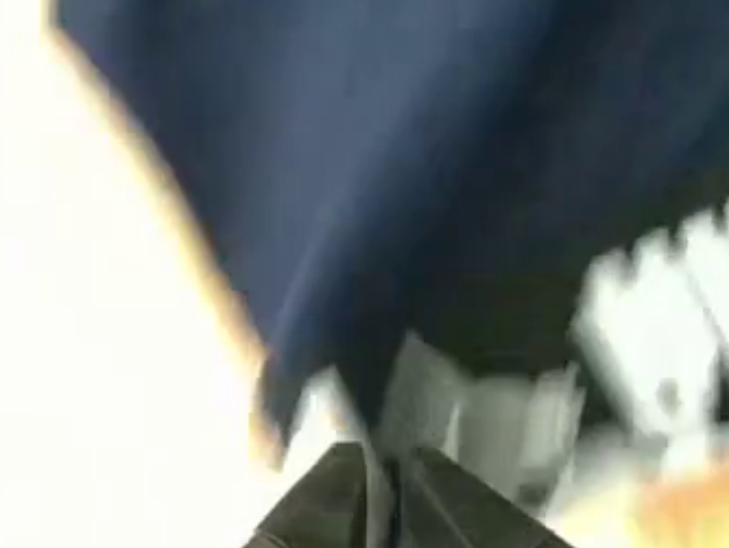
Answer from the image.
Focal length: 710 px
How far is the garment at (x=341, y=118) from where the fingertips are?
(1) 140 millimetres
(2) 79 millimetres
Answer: 2
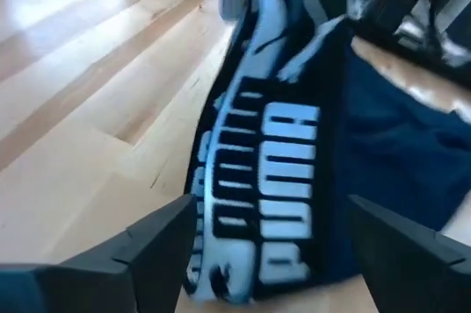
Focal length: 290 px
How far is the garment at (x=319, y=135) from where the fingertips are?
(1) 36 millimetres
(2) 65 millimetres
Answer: 1
